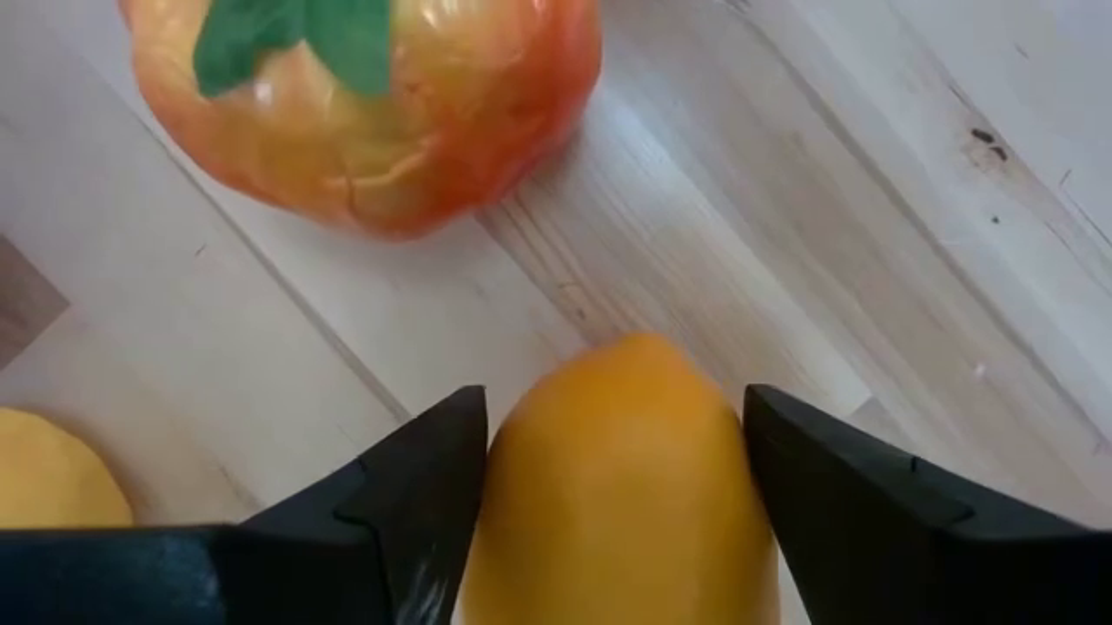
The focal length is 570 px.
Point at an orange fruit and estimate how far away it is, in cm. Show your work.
Position in the image: (379, 164)
Edge pixels: (158, 118), (575, 118)
Size in pixels = 575 - 158 = 417 px
Physical size ≈ 6.5 cm
Distance from the camera = focal length * physical size / size in pixels = 570 * 6.5 / 417 = 8.9 cm
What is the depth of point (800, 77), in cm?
13.0
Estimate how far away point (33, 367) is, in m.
0.139
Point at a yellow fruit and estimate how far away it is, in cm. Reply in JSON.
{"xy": [622, 535], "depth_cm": 8.5}
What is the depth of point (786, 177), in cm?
13.2
